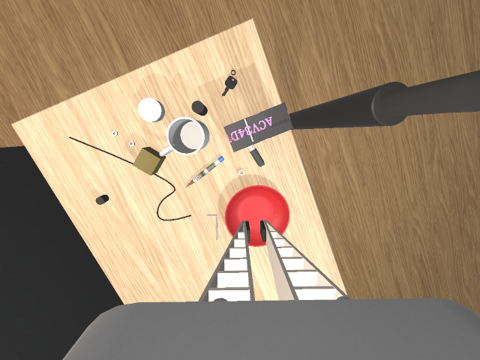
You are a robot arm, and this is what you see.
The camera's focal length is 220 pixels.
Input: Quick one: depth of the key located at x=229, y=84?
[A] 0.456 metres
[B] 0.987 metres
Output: A
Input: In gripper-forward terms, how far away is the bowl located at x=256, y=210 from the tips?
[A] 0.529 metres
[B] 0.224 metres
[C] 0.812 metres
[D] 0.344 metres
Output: D
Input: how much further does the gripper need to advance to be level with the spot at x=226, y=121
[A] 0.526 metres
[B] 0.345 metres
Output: B
